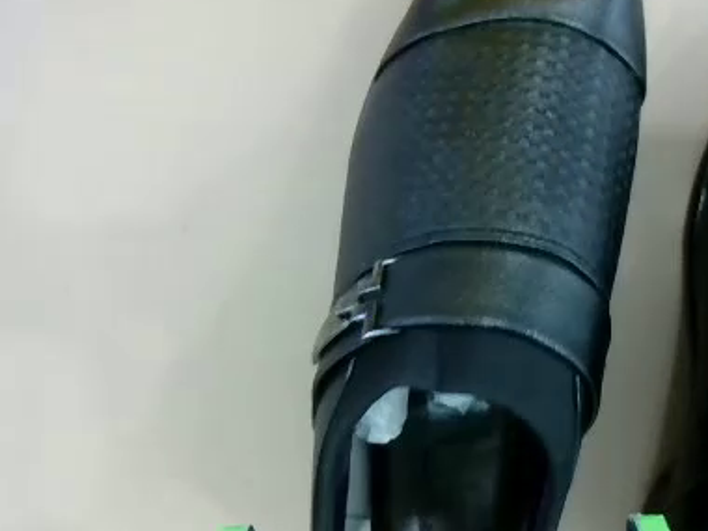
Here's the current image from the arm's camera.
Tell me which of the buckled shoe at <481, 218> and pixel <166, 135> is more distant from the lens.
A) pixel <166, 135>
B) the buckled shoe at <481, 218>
A
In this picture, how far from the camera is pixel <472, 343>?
6 inches
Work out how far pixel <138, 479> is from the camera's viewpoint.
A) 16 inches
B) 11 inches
B
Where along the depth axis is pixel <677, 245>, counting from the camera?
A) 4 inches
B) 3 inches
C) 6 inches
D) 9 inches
D
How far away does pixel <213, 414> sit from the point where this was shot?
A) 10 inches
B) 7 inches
A
